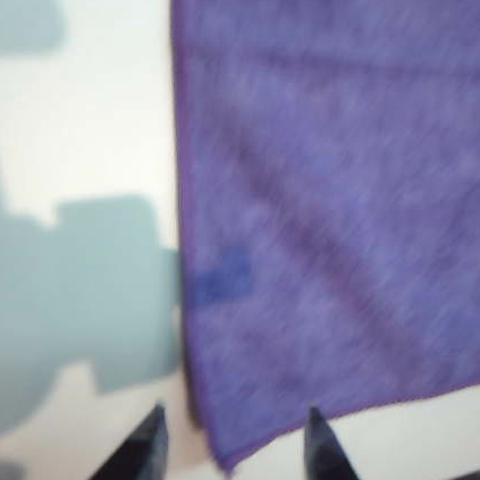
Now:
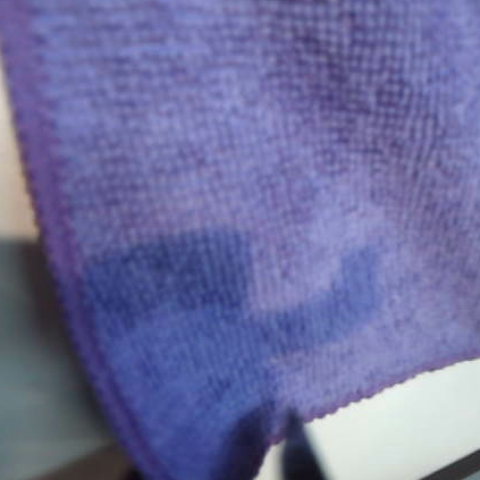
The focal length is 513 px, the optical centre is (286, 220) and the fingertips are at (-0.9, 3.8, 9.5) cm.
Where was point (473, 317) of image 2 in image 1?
[397, 370]
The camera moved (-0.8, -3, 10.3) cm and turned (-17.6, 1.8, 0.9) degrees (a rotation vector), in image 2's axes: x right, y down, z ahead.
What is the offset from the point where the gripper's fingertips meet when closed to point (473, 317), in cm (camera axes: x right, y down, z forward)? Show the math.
Match in image 1: (397, 370)
Lens distortion: small
With the camera's turn undone = (397, 370) rotated by (17.6, -1.8, -0.9) degrees = (377, 206)
Disparity in y = 206 - 317 = -111 px
Pixels from centre = 206 - 220 = -14 px
Depth = (focal length * move down - pixels from centre * move ahead) / disparity = (513 * (-3) - (-14) * 10.3) / (-111) = (-1539 - (-144.2)) / (-111) = -1394.8 / (-111) = 12.6 cm
Right of the camera = (x - centre x) * depth / focal length = (473 - 286) * 12.6 / 513 = 4.6 cm
Down from the camera = (y - centre y) * depth / focal length = (317 - 220) * 12.6 / 513 = 2.4 cm
Offset = (right, down, depth) - fingertips = (4.6, 2.4, 12.6) - (-0.9, 3.8, 9.5) = (5.5, -1.4, 3.1) cm
Is that point where the fingertips would close? no
